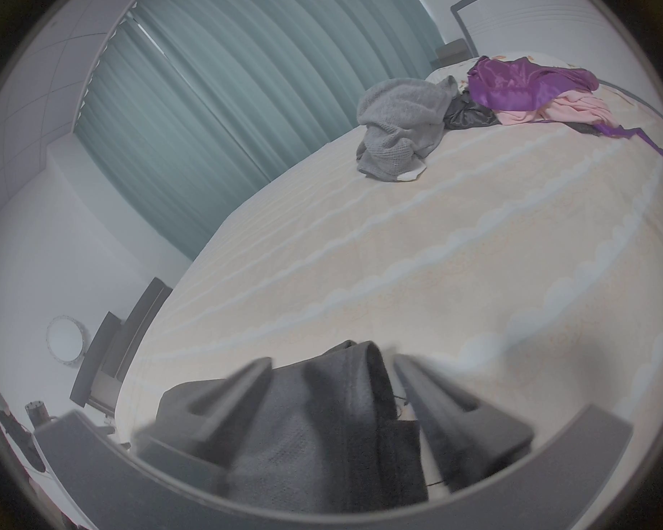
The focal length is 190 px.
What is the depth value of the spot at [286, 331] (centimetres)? 16.3
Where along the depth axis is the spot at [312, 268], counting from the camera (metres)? 0.206
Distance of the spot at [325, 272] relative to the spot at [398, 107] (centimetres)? 26.3
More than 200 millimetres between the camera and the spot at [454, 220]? No.
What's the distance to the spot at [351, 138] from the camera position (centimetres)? 68.3
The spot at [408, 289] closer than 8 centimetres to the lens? No.
